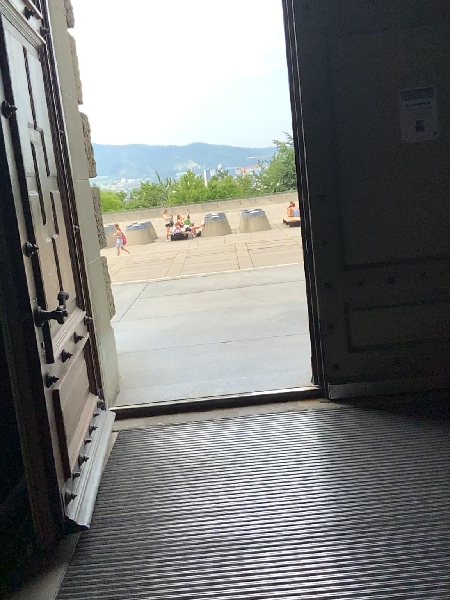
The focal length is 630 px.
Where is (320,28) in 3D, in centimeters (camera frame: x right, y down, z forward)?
(53, -150, 344)

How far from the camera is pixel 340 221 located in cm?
367

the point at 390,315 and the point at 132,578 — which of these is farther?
the point at 390,315

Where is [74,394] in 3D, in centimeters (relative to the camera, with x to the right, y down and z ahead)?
(-75, 47, 311)

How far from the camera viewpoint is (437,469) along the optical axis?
287cm

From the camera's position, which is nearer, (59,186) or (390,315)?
(59,186)

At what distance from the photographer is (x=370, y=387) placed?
151 inches

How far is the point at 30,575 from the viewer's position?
7.80 ft

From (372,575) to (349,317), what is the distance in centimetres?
180

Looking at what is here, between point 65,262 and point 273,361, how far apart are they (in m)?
1.81

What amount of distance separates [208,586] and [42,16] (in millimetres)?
2807

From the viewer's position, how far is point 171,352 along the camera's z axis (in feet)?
16.3

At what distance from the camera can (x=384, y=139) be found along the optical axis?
11.7 ft

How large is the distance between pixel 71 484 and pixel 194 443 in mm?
878

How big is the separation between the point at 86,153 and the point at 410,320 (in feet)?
7.57

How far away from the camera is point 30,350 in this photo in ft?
7.70

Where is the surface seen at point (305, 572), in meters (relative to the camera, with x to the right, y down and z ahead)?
(0.28, 0.96, 2.25)

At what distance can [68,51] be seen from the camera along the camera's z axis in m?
3.91

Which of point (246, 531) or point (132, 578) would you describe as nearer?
point (132, 578)

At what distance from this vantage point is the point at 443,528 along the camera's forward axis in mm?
2422

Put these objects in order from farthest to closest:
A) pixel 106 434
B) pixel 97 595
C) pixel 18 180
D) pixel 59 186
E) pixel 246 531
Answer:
1. pixel 106 434
2. pixel 59 186
3. pixel 246 531
4. pixel 18 180
5. pixel 97 595

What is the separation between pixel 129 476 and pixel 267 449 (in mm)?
713

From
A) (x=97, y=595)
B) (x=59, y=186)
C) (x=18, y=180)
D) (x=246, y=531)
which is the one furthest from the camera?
(x=59, y=186)
